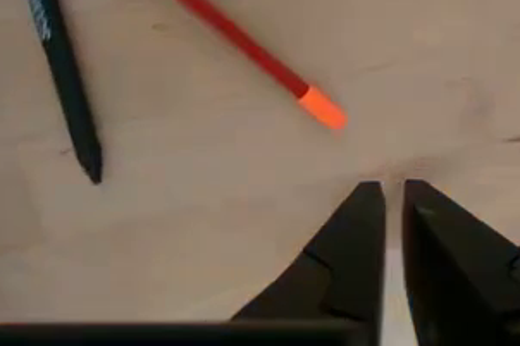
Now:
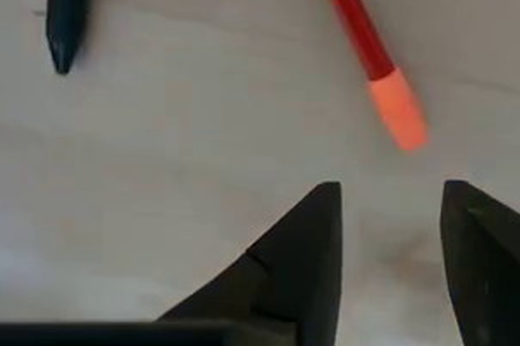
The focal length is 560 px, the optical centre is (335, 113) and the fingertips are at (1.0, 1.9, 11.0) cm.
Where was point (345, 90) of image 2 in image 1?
[286, 113]
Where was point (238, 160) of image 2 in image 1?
[237, 187]
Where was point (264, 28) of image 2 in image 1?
[219, 97]
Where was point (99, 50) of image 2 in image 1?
[116, 158]
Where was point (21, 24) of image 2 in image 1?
[54, 164]
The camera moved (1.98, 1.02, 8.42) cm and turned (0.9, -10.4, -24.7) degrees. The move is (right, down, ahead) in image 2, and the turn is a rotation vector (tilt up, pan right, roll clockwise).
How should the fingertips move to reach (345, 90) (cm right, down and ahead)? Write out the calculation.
Same point in image 1: (286, 113)
Lens distortion: small
Corrected for the turn = (286, 113) rotated by (-0.9, 10.4, 24.7) degrees = (387, 123)
Disparity in x = 387 - 345 = 42 px
Pixels from centre = 387 - 335 = 52 px
Depth = (focal length · move right - pixels from centre · move ahead) / disparity = (560 · 1.98 - 52 · 8.42) / 42 = (1108.8 - 437.84) / 42 = 670.96 / 42 = 16.0 cm
Right of the camera = (x - centre x) · depth / focal length = (345 - 335) · 16.0 / 560 = 0.3 cm
Down from the camera = (y - centre y) · depth / focal length = (90 - 113) · 16.0 / 560 = -0.7 cm
Offset = (right, down, depth) - fingertips = (0.3, -0.7, 16.0) - (1.0, 1.9, 11.0) = (-0.7, -2.6, 5.0) cm
Between the fingers? no
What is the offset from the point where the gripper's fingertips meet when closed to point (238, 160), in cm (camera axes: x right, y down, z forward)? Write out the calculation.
Same point in image 1: (237, 187)
Lens distortion: small
Corrected for the turn = (237, 187) rotated by (-0.9, 10.4, 24.7) degrees = (313, 169)
Disparity in x = 313 - 238 = 75 px
Pixels from centre = 313 - 335 = -22 px
Depth = (focal length · move right - pixels from centre · move ahead) / disparity = (560 · 1.98 - (-22) · 8.42) / 75 = (1108.8 - (-185.24)) / 75 = 1294.04 / 75 = 17.3 cm
Right of the camera = (x - centre x) · depth / focal length = (238 - 335) · 17.3 / 560 = -3.0 cm
Down from the camera = (y - centre y) · depth / focal length = (160 - 113) · 17.3 / 560 = 1.5 cm
Offset = (right, down, depth) - fingertips = (-3.0, 1.5, 17.3) - (1.0, 1.9, 11.0) = (-4.0, -0.4, 6.3) cm
Between the fingers? no
